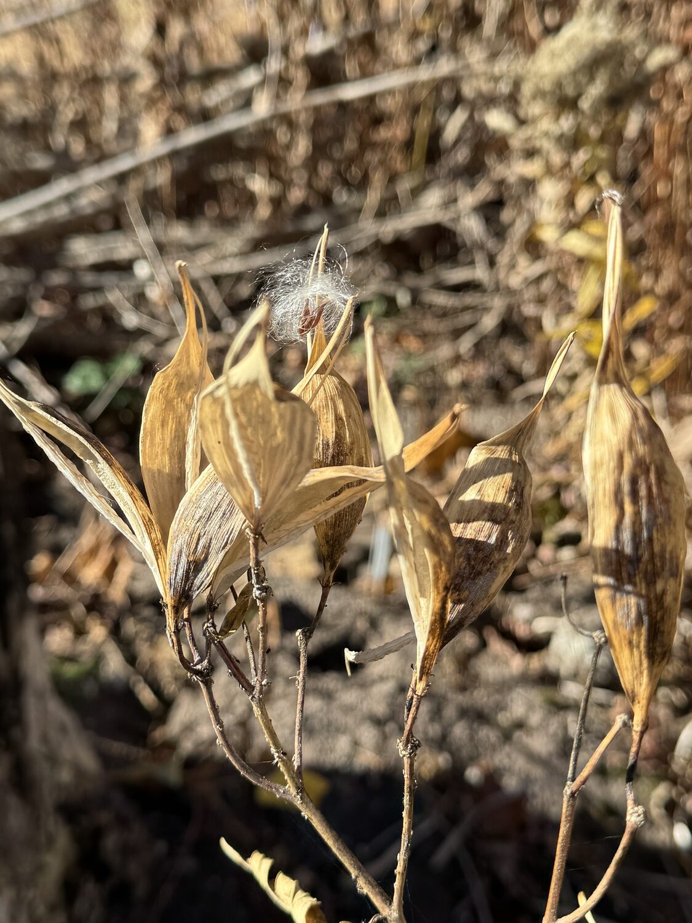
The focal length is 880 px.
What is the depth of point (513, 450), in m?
0.200
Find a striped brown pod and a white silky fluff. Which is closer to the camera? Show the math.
Striped brown pod: at (491, 514), depth ≈ 19.5 cm
White silky fluff: at (304, 295), depth ≈ 22.2 cm
Comparison: 19.5 < 22.2
Closer: striped brown pod
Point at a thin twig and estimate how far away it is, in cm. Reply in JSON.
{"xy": [302, 677], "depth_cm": 20.7}
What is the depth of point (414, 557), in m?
0.187
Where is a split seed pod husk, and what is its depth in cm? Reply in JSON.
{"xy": [413, 526], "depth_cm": 18.0}
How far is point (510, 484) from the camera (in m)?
0.196
